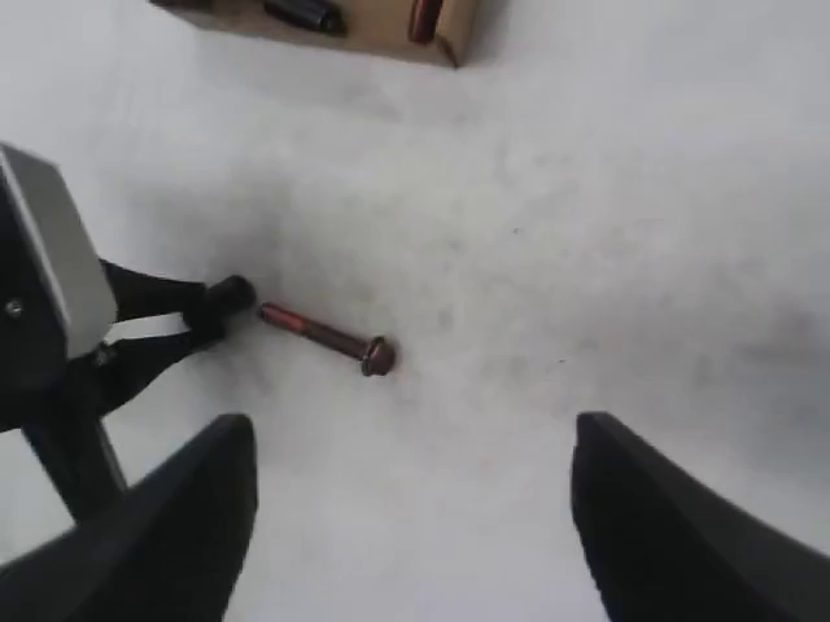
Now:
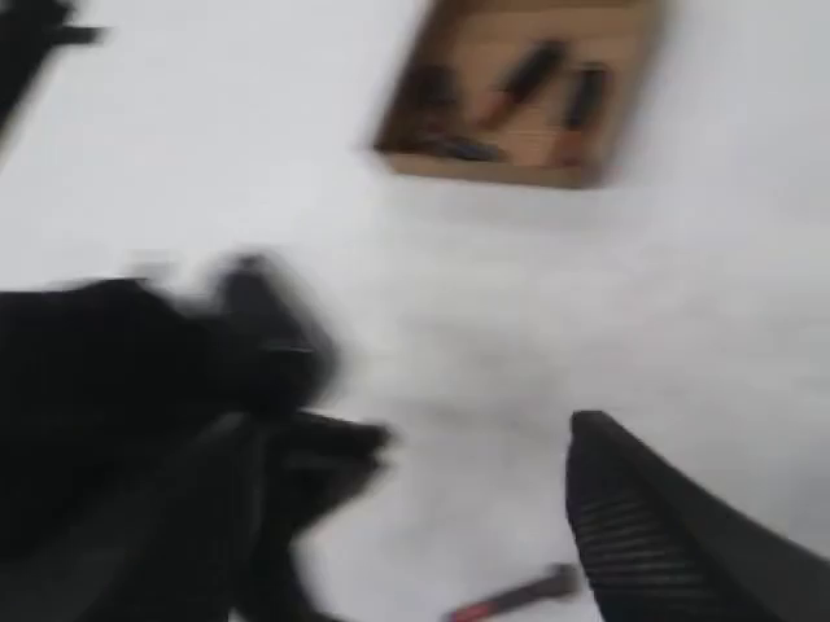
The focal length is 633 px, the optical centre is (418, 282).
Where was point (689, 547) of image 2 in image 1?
on the gripper
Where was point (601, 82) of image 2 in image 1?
out of view
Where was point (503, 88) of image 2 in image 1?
out of view
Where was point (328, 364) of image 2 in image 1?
moved
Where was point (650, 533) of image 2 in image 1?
on the gripper
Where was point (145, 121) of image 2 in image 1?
out of view
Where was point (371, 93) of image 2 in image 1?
out of view
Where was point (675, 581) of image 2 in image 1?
on the gripper
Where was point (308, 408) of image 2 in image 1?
moved
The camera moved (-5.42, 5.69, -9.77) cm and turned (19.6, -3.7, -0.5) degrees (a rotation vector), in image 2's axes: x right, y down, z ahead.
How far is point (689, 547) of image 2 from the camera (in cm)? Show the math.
Same point in image 1: it moves with the camera, so can't triangulate
Depth by eye ≈ 7.5 cm
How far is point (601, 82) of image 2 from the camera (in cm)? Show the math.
Same point in image 1: out of view, so can't triangulate
Depth by eye ≈ 42.0 cm
